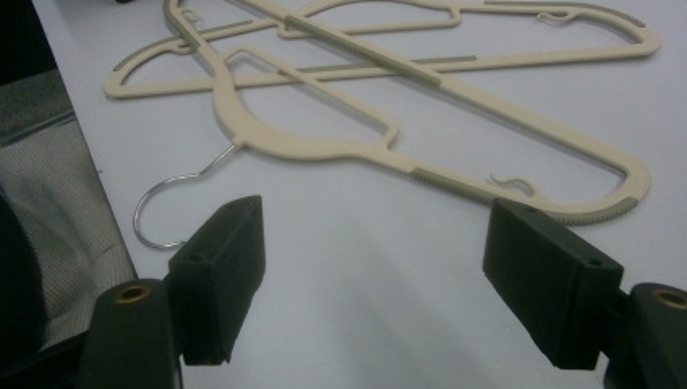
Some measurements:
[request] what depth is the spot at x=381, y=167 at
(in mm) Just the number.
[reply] 217
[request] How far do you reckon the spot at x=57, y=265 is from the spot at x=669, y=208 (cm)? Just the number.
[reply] 40.0
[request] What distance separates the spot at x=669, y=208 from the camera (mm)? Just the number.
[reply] 189
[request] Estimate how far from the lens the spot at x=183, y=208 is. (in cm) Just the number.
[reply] 20.9
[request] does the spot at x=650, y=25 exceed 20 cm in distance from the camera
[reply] Yes
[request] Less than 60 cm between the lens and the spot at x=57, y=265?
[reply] Yes
